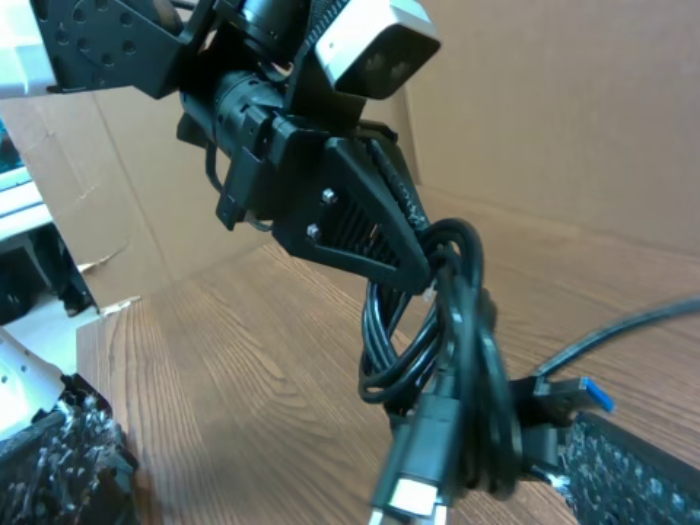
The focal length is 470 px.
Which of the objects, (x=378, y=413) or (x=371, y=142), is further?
(x=378, y=413)

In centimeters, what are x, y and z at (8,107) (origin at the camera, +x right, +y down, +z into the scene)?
(-55.7, -25.3, 75.1)

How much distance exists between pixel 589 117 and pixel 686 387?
41.3 centimetres

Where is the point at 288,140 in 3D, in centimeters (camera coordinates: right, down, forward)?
(-2.7, -5.4, 20.8)

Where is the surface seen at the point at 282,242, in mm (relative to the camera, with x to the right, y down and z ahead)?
(-35, -10, 244)

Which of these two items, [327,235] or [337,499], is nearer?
[327,235]

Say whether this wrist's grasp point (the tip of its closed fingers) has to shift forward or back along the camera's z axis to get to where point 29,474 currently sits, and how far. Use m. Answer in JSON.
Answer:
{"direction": "back", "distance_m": 0.025}

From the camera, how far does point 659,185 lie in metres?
0.650

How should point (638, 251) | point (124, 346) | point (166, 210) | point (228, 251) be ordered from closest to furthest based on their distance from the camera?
point (638, 251) → point (124, 346) → point (166, 210) → point (228, 251)

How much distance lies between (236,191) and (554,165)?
69.4 cm

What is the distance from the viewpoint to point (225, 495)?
0.468 meters

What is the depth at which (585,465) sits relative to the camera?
0.089m

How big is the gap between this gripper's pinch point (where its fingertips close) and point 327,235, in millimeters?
146

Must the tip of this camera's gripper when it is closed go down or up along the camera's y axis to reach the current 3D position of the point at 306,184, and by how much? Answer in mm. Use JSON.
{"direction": "up", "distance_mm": 72}

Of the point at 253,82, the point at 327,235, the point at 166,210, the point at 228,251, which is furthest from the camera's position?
the point at 228,251

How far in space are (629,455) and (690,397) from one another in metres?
0.475

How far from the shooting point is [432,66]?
95.7 centimetres

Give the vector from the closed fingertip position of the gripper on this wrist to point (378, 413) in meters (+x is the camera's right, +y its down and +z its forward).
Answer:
(0.033, 0.131, 0.425)

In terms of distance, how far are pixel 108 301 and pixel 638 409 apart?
869 mm

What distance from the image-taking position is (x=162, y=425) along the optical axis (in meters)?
0.582

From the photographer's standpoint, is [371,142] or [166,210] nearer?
[371,142]

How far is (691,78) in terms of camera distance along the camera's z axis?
0.570 metres

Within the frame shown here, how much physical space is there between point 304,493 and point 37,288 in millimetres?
3282

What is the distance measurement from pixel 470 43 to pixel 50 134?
75.0cm

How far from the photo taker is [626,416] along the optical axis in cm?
44.8

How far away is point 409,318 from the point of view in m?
0.663

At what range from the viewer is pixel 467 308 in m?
0.168
